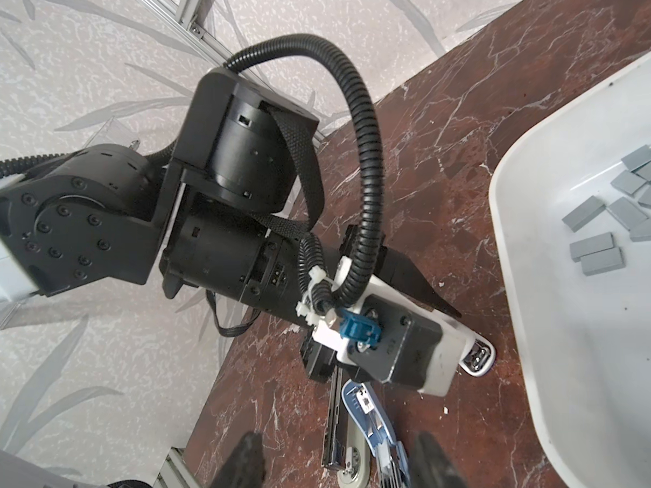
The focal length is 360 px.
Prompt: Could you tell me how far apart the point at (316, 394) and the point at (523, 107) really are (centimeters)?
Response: ~38.5 centimeters

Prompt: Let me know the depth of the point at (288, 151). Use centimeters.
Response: Estimated at 20.9 centimeters.

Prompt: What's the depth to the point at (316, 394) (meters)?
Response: 0.435 meters from the camera.

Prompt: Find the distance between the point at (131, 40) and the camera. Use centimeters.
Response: Looks like 75.6 centimeters.

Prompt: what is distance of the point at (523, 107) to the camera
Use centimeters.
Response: Maybe 39.5 centimeters.

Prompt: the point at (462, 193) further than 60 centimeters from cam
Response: No

